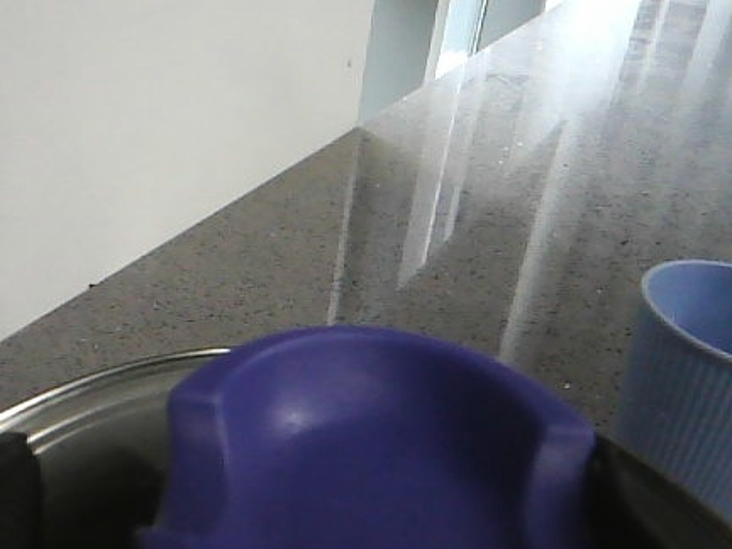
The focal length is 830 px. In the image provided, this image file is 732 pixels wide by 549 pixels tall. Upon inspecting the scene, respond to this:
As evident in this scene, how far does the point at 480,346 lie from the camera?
47.7 centimetres

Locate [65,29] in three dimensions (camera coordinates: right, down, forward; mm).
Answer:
(-137, -112, 373)

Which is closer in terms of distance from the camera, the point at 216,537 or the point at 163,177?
the point at 216,537

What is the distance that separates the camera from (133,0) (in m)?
0.408

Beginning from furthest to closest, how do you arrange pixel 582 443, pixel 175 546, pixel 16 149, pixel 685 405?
1. pixel 16 149
2. pixel 685 405
3. pixel 582 443
4. pixel 175 546

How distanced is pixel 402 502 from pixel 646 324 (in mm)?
247

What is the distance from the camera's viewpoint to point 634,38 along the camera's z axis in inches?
44.50

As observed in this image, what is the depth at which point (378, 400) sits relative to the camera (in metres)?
0.123

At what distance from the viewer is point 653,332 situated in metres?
0.331

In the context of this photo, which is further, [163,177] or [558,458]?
[163,177]

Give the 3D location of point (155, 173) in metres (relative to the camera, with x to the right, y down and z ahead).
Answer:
(-0.123, -0.059, 0.480)

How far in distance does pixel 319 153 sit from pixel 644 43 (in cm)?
62.1

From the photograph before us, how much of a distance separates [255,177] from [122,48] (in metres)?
0.194

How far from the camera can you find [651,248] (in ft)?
2.002

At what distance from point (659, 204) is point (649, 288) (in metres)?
0.352

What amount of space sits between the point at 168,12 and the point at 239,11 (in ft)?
0.239

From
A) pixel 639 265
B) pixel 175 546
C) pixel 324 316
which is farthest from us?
pixel 639 265

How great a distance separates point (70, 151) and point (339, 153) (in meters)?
0.304

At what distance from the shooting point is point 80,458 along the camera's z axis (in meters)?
0.176

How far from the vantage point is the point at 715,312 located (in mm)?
377

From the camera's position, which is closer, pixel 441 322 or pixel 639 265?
pixel 441 322

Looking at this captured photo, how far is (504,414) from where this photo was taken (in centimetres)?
11.8

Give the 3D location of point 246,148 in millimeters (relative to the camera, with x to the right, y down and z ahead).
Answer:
(-83, -87, 572)
